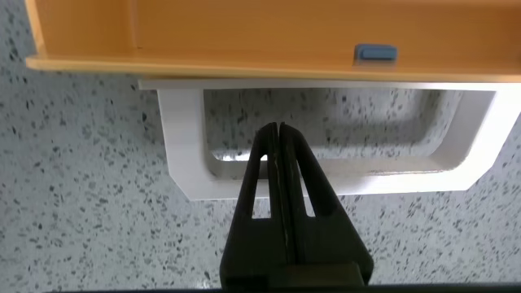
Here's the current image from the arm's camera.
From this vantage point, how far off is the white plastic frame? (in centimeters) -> 11.1
